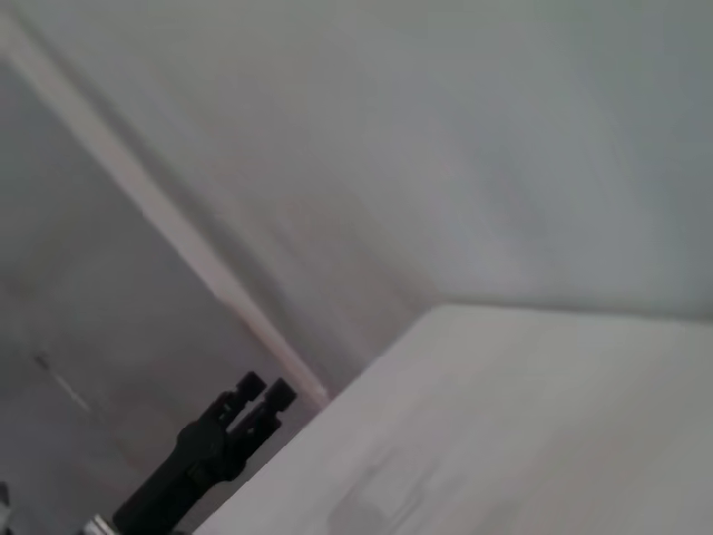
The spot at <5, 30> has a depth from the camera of 1.3 metres.
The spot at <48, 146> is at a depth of 1.4 metres.
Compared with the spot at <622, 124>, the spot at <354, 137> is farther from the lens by 0.3 metres.
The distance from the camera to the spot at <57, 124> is 1.4 metres.
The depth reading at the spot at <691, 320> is 0.5 metres.
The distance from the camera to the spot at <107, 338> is 1.5 metres.
